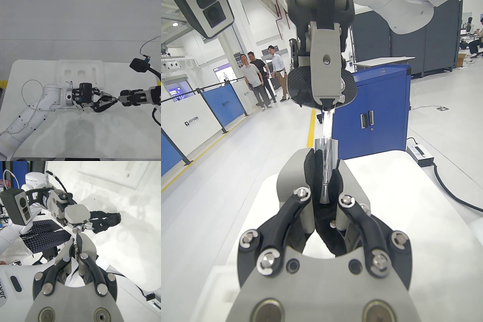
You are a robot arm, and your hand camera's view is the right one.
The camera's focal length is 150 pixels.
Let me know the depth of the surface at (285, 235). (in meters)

Looks like 0.072 m.

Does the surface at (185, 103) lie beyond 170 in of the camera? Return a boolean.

False

